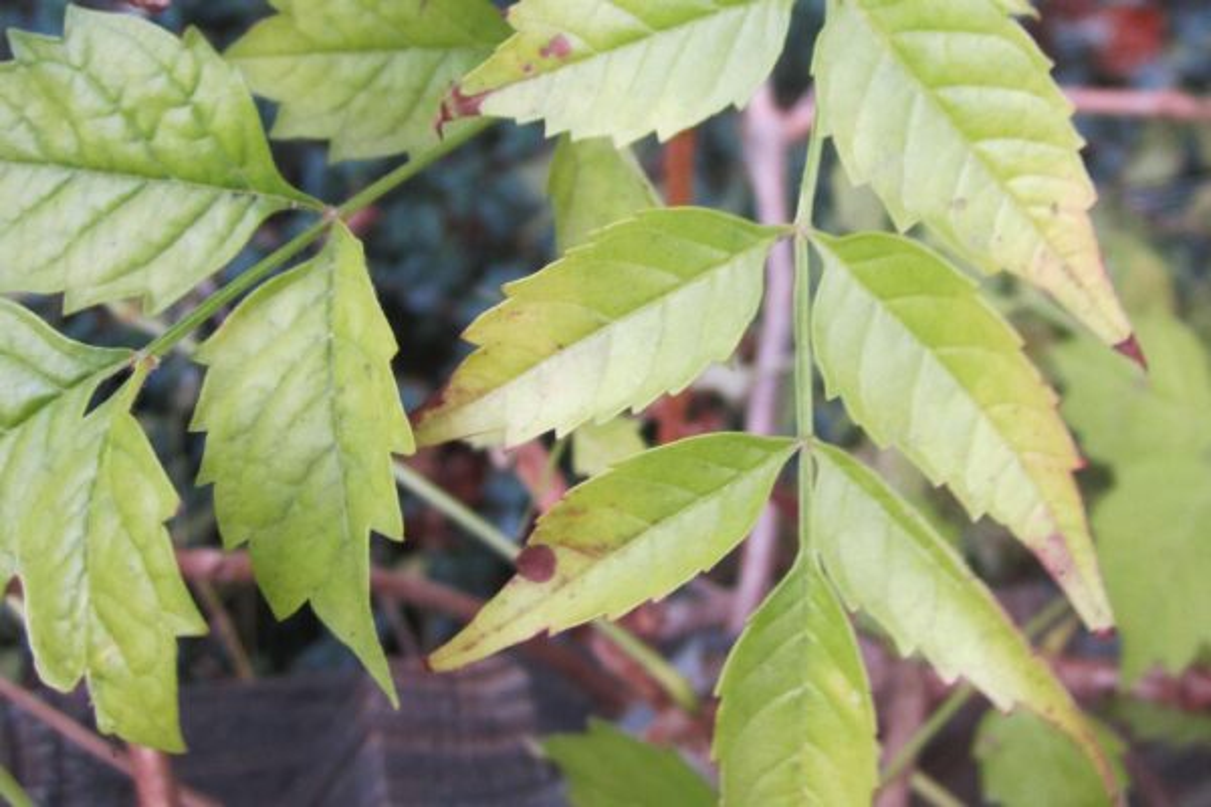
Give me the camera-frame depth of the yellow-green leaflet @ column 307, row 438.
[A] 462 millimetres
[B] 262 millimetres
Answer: [B] 262 millimetres
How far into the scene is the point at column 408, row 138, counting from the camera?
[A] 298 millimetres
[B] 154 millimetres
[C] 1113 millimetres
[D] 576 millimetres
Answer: [A] 298 millimetres
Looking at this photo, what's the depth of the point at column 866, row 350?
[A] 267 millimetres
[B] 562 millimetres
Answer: [A] 267 millimetres
